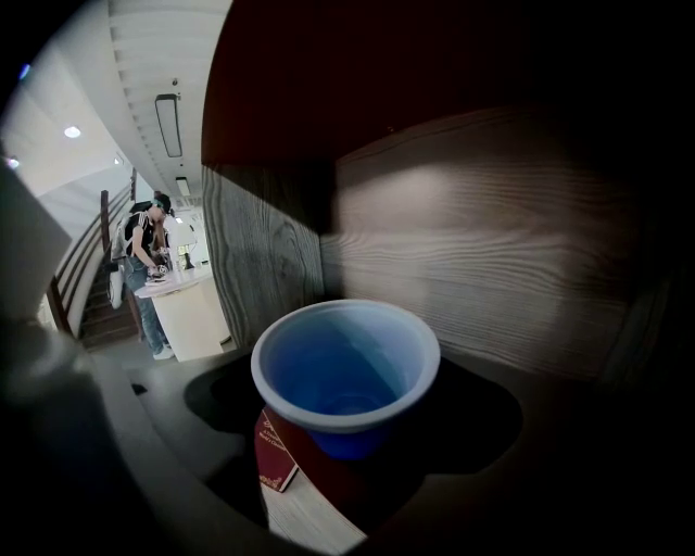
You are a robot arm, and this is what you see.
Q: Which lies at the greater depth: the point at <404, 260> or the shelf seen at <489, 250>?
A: the point at <404, 260>
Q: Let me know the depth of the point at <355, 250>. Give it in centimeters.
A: 17.6 cm
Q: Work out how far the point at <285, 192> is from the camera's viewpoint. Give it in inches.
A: 7.0 in
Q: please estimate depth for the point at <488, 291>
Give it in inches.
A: 3.6 in
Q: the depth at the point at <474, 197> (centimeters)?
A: 8.6 cm
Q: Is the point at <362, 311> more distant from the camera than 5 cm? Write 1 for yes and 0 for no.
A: 1
